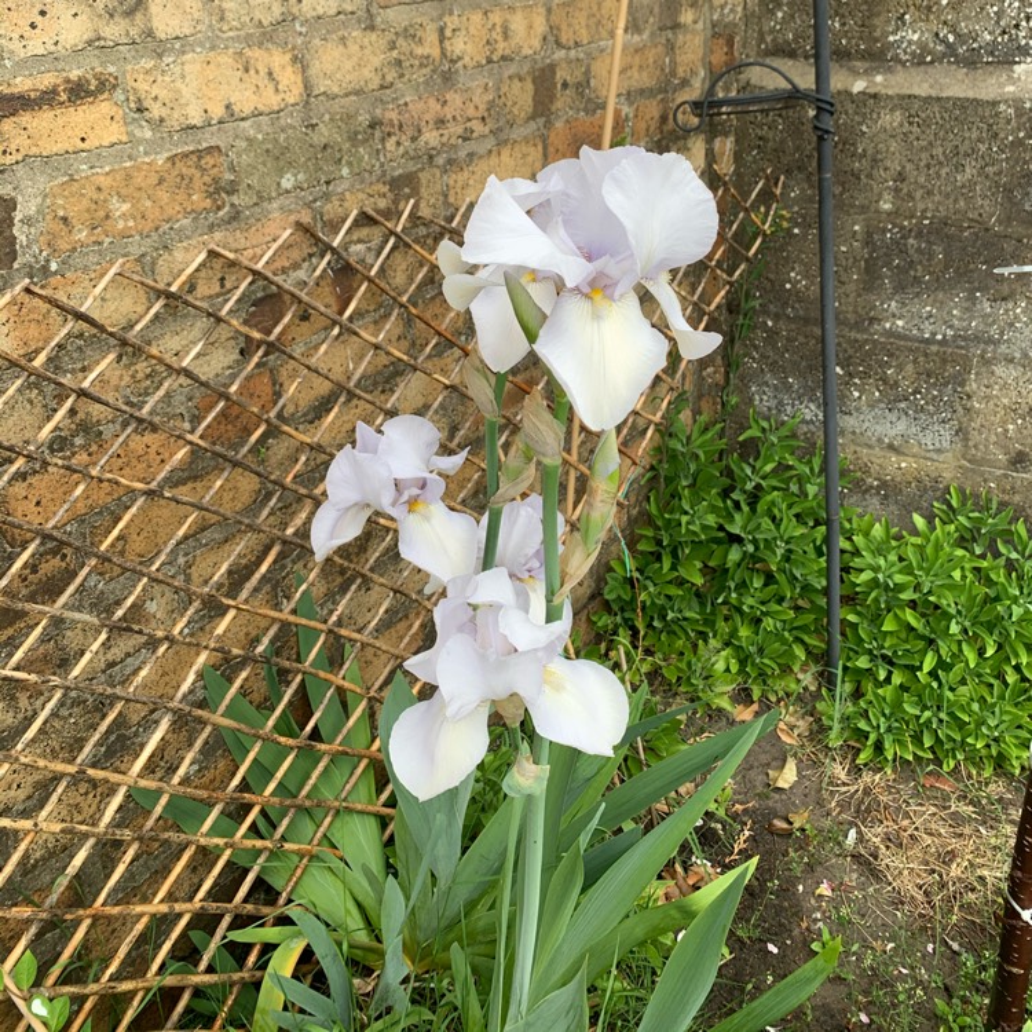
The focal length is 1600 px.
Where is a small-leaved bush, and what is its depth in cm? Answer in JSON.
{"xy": [727, 564], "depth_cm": 202.9}
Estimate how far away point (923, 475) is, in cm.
206.6
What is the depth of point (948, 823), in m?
1.76
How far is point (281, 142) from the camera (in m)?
1.33
